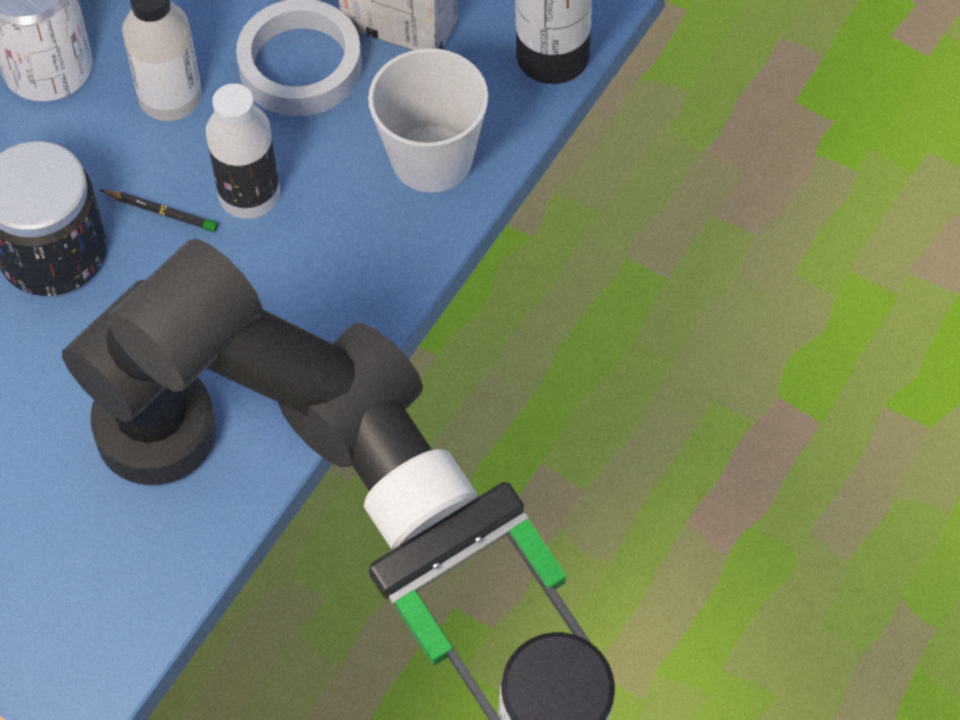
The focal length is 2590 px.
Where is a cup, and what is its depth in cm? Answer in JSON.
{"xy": [429, 114], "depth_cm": 205.1}
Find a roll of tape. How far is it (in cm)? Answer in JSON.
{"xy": [297, 19], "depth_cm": 210.7}
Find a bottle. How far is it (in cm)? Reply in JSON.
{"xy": [242, 154], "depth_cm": 195.0}
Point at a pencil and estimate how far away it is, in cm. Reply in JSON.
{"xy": [163, 210], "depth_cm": 202.1}
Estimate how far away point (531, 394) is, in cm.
273.6
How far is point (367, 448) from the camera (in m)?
1.75
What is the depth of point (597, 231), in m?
2.83
